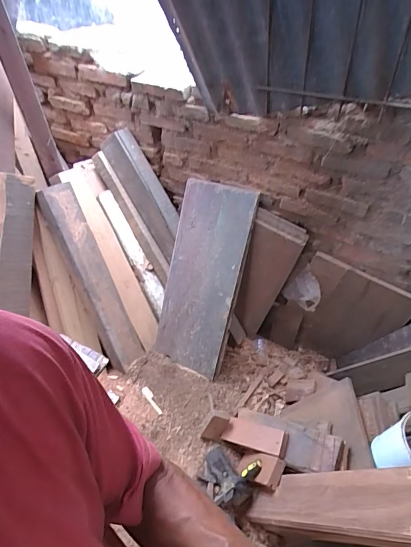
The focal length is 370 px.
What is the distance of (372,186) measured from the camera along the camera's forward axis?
109.3 centimetres

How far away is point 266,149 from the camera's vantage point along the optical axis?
3.822ft

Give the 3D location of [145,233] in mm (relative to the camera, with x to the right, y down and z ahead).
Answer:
(-243, -162, 1496)

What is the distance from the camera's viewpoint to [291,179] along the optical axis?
3.958ft

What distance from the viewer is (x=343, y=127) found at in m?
1.002

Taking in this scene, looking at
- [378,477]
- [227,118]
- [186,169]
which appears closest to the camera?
[378,477]

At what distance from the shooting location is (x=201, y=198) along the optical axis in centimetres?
130.3

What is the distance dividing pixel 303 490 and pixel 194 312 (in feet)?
2.239

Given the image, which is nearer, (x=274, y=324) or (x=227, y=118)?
(x=227, y=118)

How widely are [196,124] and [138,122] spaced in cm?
23.3

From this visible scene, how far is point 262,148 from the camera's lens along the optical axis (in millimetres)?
1168

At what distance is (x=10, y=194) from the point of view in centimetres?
114.3

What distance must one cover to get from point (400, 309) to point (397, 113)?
727mm

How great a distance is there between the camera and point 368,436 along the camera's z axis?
3.825ft

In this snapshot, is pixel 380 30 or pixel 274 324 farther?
pixel 274 324

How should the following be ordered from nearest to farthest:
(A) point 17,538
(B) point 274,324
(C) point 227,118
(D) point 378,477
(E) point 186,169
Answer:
1. (A) point 17,538
2. (D) point 378,477
3. (C) point 227,118
4. (E) point 186,169
5. (B) point 274,324

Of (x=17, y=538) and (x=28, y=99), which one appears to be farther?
(x=28, y=99)

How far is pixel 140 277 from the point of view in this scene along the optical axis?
4.962 feet

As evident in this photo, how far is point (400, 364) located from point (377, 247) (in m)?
0.428

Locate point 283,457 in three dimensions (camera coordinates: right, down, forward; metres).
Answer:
(0.243, 0.574, 1.152)

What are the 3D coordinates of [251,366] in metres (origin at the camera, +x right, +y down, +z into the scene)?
(0.195, 0.395, 1.567)

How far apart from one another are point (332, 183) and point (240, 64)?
46.6 cm

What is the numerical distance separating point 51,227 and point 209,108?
0.653m
